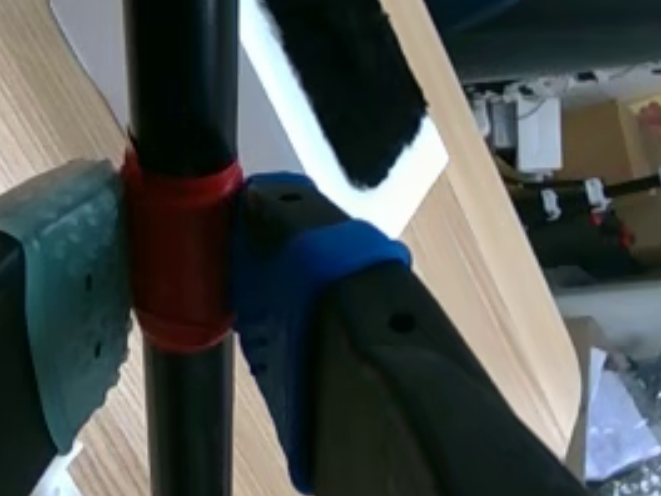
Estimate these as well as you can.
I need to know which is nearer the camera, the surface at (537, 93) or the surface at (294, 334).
The surface at (294, 334).
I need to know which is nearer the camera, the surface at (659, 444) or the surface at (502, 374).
The surface at (502, 374).
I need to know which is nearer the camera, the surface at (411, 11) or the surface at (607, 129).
The surface at (411, 11).
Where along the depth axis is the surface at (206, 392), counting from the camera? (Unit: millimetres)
Around 134 mm.
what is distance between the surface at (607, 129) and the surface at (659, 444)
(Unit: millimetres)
Around 762 mm.
